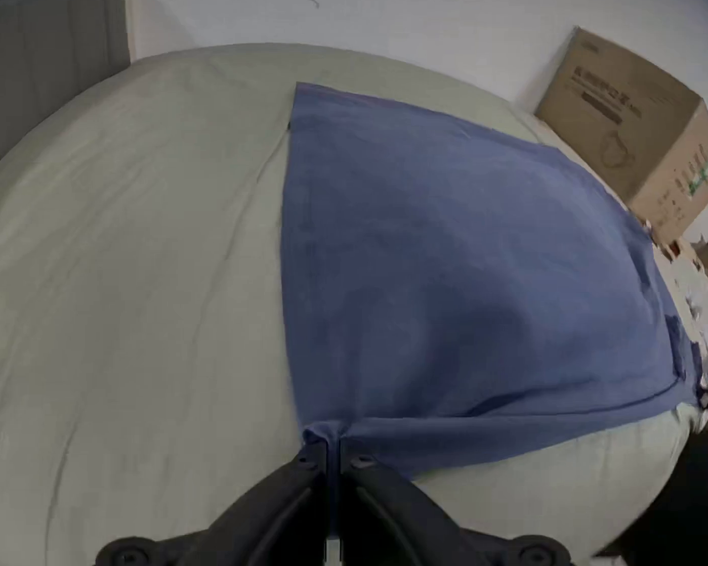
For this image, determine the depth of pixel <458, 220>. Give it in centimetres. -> roughly 24 centimetres
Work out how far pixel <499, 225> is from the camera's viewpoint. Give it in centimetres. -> roughly 25 centimetres
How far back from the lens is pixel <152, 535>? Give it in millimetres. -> roughly 69 millimetres
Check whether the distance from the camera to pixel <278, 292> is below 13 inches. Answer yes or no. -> yes
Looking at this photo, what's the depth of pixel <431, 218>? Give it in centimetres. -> roughly 23 centimetres
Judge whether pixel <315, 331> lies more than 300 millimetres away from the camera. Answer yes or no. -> no
